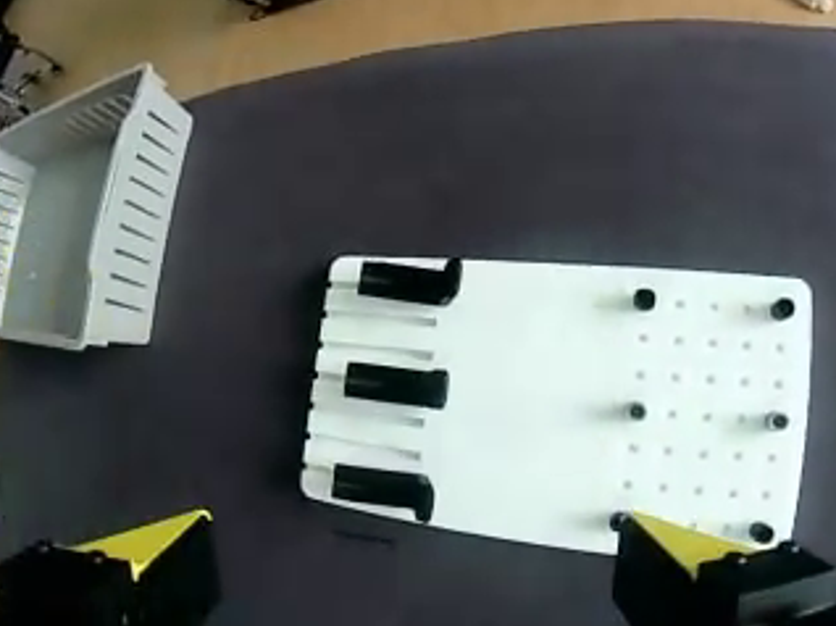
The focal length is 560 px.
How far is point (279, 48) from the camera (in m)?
1.467
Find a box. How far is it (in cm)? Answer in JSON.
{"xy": [101, 219], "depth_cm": 35.9}
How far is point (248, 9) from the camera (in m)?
1.570
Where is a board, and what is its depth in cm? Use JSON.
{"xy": [545, 430], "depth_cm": 30.1}
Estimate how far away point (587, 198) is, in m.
0.321
